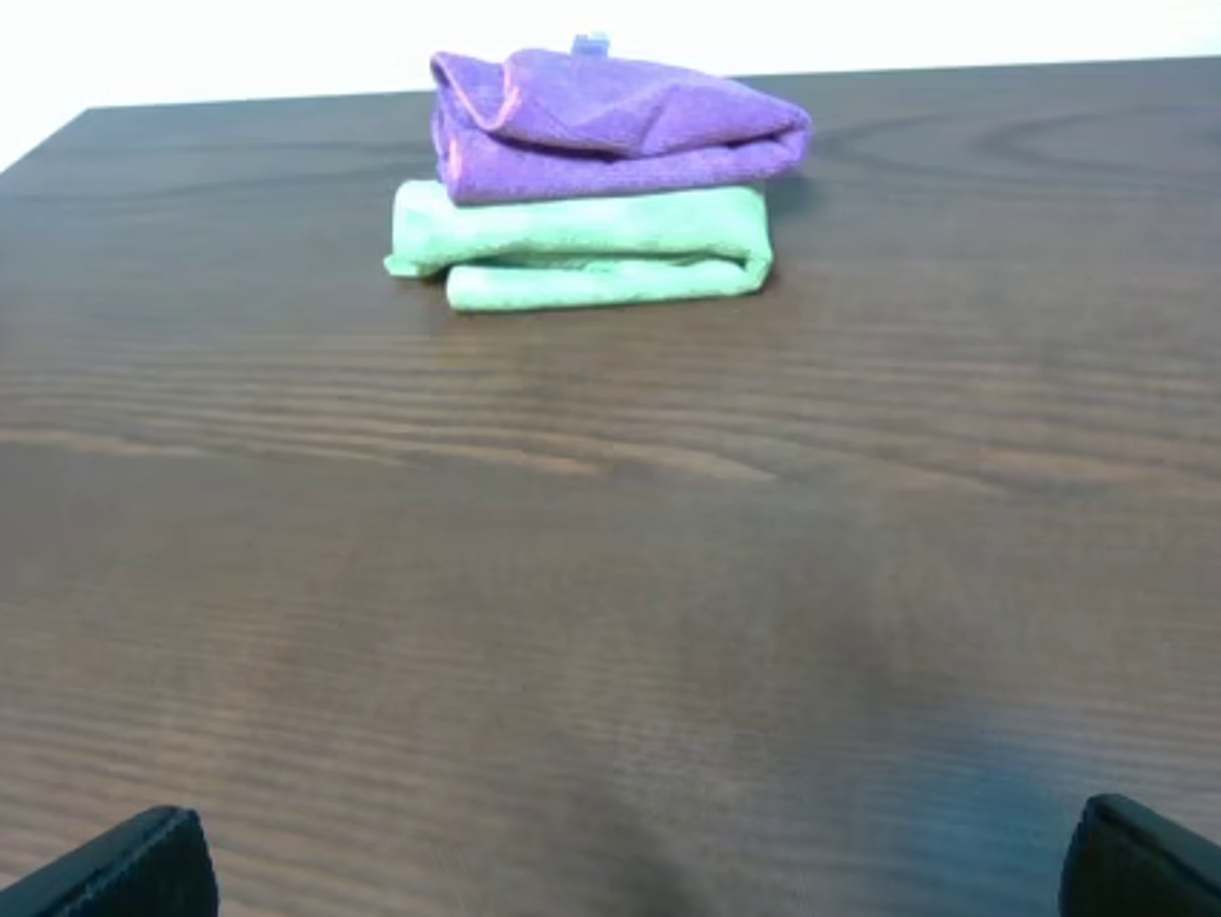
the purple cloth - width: 5.4 cm
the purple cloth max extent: 15.4 cm
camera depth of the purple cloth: 36.6 cm
